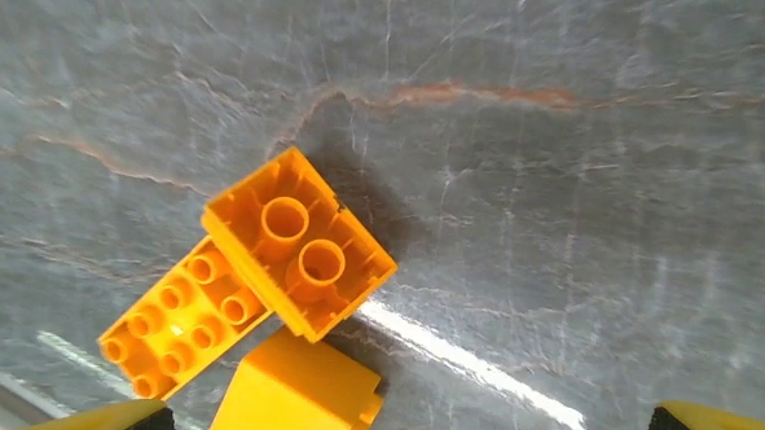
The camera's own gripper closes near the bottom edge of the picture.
### Is the gripper more to the left than the smooth orange brick at (280,224) is?
Nope.

### After going 10 centimeters forward, am I still short of the smooth orange brick at (280,224)?
Nope.

### Using the camera on the wrist, should the hand be nudged up or down to point right at the smooth orange brick at (280,224)?
Up.

